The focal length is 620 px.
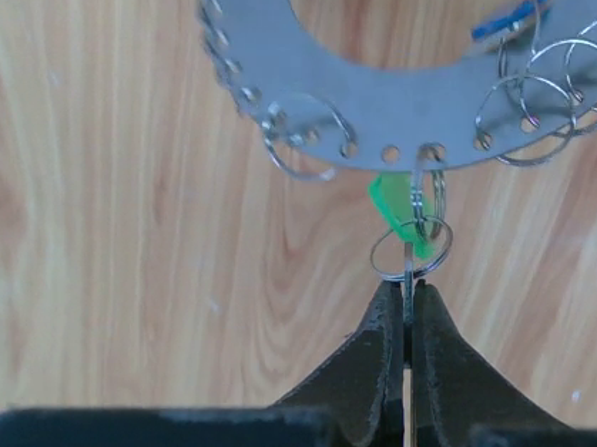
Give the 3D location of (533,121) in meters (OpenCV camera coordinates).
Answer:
(0.057, -0.025, 0.142)

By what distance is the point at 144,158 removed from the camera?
29.7 centimetres

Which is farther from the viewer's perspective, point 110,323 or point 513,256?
point 110,323

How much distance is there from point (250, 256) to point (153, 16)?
110 millimetres

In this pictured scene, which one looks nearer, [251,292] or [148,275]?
[251,292]

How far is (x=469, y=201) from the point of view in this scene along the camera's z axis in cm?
23.3

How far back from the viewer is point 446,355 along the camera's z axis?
0.095 metres

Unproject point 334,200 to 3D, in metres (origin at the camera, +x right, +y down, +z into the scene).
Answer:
(0.016, -0.010, 0.261)

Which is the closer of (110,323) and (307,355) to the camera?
(307,355)

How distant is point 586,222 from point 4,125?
274 mm

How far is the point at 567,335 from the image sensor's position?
0.775 ft

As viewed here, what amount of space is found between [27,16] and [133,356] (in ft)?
0.582

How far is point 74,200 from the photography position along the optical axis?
1.075 feet

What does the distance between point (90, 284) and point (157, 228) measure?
6.3cm

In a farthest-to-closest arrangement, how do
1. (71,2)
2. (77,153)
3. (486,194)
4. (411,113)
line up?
(77,153), (71,2), (486,194), (411,113)

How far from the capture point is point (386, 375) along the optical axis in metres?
0.089

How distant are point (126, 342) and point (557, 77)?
0.283 metres

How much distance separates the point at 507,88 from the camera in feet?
0.468

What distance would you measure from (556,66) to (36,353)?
1.150ft

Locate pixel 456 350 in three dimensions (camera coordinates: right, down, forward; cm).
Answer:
(2.5, 2.1, 9.7)

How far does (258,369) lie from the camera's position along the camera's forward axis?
12.59 inches

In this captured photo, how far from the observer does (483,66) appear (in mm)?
145

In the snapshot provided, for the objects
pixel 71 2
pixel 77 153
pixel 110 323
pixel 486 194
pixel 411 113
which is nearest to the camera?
pixel 411 113
